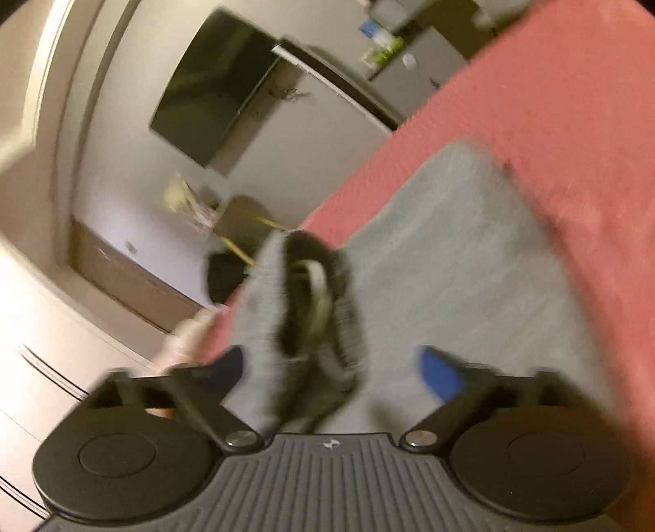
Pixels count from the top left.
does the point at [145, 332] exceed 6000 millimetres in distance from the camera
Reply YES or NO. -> NO
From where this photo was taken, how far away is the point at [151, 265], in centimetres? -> approx. 246.7 centimetres
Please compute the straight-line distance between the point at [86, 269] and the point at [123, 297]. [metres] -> approx. 0.580 metres
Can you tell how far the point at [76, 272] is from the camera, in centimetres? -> approx. 258.4 centimetres
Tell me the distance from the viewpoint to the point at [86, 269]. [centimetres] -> approx. 257.2 centimetres
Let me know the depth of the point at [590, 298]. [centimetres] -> approx. 11.1 centimetres
